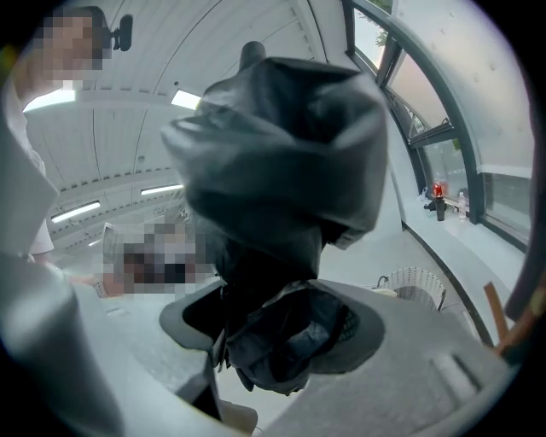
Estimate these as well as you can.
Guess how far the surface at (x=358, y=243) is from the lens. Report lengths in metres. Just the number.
1.635
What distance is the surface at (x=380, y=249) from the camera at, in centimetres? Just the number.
132.5
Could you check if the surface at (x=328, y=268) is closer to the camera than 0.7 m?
nope
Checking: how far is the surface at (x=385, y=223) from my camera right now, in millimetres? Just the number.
1389
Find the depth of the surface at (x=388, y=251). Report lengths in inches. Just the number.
47.8
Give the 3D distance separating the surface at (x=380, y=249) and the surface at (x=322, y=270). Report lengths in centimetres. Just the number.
80.8
